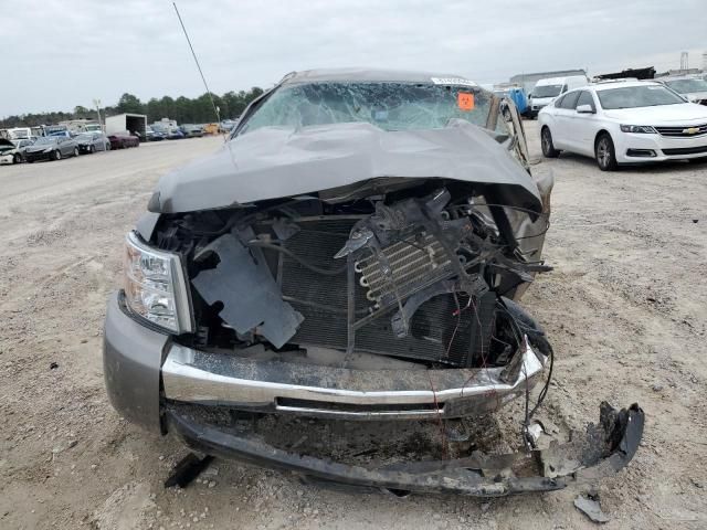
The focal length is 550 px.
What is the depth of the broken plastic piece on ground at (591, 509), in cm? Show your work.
Edge pixels: (577, 496), (608, 522)
True span ~ 16.6 cm
Span in the image = sqrt((608 - 577)**2 + (522 - 496)**2) = 40 px
Depth = focal length * true span / span in the image = 550 * 16.6 / 40 = 228.2 cm
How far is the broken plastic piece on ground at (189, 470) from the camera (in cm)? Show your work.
Edge pixels: (169, 488), (204, 455)
True span ~ 22.0 cm
Span in the image = sqrt((204 - 169)**2 + (488 - 455)**2) = 48 px
Depth = focal length * true span / span in the image = 550 * 22.0 / 48 = 252.1 cm
